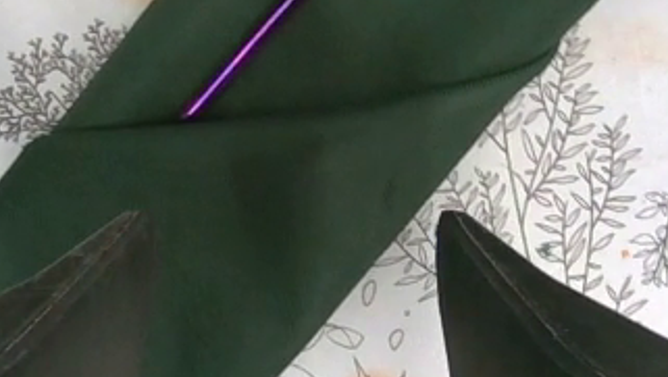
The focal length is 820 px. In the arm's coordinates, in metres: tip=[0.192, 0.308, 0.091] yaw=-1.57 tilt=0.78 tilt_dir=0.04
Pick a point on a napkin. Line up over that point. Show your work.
Napkin: at (273, 198)
Spot straight below the gripper: (305, 184)
Error right in the picture ≈ -0.008 m
Error up in the picture ≈ -0.004 m
Picture right, in the arm's axes = (cos(yaw), sin(yaw)) = (cos(-1.57), sin(-1.57)) = (0.001, -1.000)
Picture up, in the arm's axes = (-sin(yaw), cos(yaw)) = (1.000, 0.001)
Move = error right × picture right + error up × picture up = -0.008 × (0.001, -1.000) + (-0.004) × (1.000, 0.001) = (-0.004, 0.008) m
Goal = tip + move = (0.192, 0.308) + (-0.004, 0.008) = (0.188, 0.316) m
Length of the move = √((-0.004)² + 0.008²) = 0.009 m
Lined up before moving (within 0.02 m)? 0.009 < 0.02, so yes
